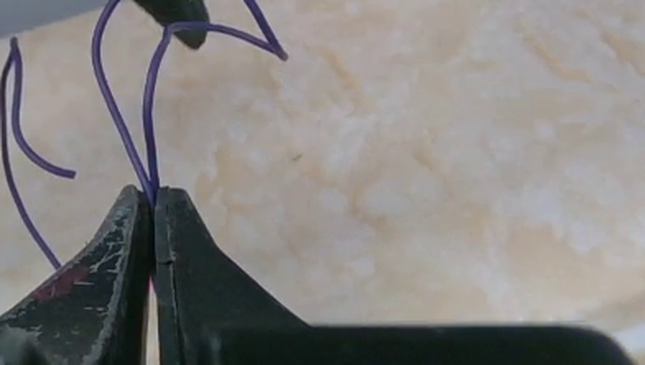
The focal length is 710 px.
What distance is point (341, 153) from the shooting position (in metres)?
0.495

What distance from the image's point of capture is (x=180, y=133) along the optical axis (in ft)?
1.640

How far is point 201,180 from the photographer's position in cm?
47.8

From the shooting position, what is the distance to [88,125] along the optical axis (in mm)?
503

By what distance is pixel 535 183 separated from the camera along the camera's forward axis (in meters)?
0.486

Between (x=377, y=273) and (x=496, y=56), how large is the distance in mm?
203

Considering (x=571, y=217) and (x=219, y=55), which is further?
(x=219, y=55)

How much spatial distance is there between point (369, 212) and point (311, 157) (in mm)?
56

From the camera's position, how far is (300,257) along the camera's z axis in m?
0.448

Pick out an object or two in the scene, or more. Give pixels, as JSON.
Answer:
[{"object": "purple cable", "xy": [97, 58]}]

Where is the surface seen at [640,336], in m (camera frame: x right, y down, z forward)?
(0.133, 0.064, 0.346)

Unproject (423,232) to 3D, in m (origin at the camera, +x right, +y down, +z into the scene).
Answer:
(0.059, 0.029, 0.462)

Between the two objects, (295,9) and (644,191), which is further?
(295,9)

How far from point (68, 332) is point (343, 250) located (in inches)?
14.99

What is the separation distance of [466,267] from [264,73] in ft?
0.660

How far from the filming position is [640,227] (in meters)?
0.470

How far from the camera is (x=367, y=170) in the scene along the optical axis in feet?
1.598

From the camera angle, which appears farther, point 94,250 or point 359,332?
point 94,250
